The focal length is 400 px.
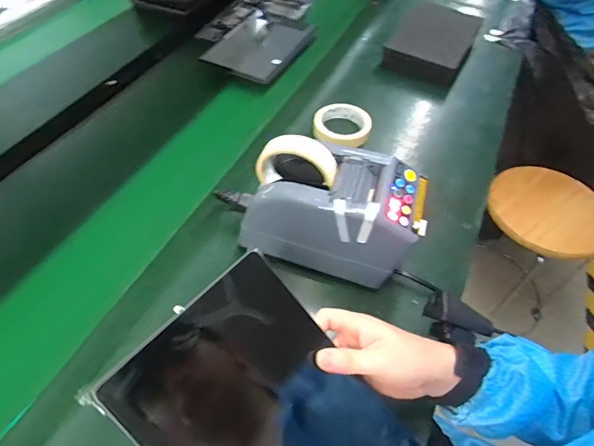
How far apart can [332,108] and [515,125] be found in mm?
599

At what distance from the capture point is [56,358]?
1.790 ft

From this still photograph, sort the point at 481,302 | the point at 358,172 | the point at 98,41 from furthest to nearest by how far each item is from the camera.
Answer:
the point at 481,302, the point at 98,41, the point at 358,172

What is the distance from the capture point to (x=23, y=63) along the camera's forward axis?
0.901 m

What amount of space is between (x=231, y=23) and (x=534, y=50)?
70.2 cm

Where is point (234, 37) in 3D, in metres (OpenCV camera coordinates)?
(-0.131, -0.389, 0.829)

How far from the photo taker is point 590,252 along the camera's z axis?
3.045 feet

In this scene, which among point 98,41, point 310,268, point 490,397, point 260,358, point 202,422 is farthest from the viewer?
point 98,41

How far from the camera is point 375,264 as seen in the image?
0.471m

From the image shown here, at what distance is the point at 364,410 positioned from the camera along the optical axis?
1.710 ft

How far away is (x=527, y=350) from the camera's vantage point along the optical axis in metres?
0.387

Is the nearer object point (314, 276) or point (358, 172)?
point (358, 172)

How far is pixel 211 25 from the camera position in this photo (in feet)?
2.912

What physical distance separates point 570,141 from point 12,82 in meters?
1.368

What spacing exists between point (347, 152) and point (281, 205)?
10.8cm

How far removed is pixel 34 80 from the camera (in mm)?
938

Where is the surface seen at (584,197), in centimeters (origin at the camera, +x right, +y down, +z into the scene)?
(77.0, -6.9, 105.9)

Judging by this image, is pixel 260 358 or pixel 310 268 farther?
pixel 260 358

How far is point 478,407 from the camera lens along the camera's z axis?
372mm

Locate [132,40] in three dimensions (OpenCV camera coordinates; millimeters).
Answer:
(-393, -438, 947)

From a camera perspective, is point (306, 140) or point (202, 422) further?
point (202, 422)

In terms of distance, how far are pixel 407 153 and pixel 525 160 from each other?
24.77 inches

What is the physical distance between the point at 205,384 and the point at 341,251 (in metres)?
0.330
